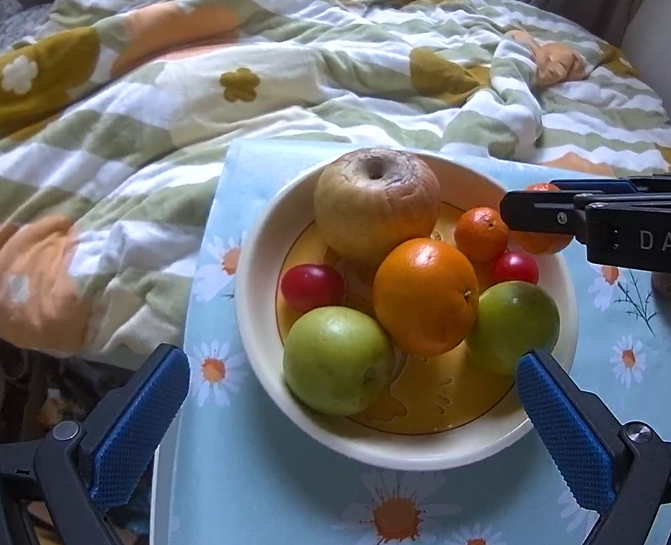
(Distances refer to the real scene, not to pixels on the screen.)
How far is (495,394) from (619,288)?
15.3cm

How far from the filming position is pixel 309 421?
0.171 metres

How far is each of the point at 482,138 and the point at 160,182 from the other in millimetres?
444

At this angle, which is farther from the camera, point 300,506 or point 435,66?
point 435,66

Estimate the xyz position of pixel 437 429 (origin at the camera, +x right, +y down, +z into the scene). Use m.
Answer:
(0.055, 0.087, 0.196)

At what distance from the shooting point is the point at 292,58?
58.2cm

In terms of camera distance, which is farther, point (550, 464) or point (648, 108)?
point (648, 108)

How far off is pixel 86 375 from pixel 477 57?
102.4 centimetres

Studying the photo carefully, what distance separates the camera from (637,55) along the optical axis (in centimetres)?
88.7

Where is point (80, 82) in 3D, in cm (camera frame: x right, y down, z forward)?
(-46.9, -32.8, 52.8)

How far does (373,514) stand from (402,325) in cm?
10.8

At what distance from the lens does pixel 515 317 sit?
0.180 metres

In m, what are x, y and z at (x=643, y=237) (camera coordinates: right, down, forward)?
(0.090, -0.008, 0.088)

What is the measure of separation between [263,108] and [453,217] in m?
0.439

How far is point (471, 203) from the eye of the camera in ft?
0.847

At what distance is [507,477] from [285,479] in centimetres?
12.7

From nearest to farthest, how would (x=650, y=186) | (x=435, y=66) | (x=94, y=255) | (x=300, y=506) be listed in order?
1. (x=650, y=186)
2. (x=300, y=506)
3. (x=94, y=255)
4. (x=435, y=66)

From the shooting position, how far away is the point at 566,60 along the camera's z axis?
709 millimetres

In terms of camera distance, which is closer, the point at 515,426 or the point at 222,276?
the point at 515,426

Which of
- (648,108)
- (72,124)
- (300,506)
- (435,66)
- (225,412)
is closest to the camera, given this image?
(300,506)

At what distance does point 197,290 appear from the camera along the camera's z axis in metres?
0.234

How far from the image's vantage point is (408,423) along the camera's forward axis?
0.653 ft

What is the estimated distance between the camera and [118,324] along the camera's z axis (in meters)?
0.429
